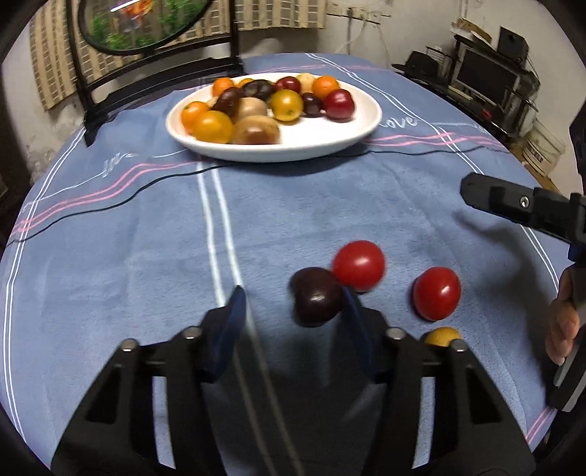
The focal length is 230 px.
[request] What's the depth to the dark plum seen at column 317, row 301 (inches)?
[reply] 4.2 inches
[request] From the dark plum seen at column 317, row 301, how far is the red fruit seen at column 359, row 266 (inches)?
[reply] 1.2 inches
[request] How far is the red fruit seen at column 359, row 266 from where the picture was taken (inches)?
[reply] 4.5 inches
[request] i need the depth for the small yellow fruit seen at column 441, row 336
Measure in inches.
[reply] 3.6 inches
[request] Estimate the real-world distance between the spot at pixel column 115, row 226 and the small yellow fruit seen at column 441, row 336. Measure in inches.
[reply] 9.9 inches
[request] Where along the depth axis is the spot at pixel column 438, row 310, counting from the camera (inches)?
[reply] 4.0 inches
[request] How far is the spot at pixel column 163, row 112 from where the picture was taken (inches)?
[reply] 11.0 inches
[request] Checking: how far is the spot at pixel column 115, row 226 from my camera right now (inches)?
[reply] 6.0 inches
